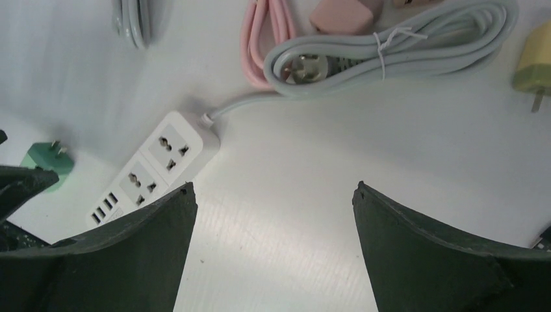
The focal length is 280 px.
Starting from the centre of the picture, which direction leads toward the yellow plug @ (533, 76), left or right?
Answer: right
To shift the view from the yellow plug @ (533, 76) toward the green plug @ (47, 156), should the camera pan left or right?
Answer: left
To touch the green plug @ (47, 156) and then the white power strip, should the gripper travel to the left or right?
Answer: right
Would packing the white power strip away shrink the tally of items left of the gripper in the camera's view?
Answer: yes
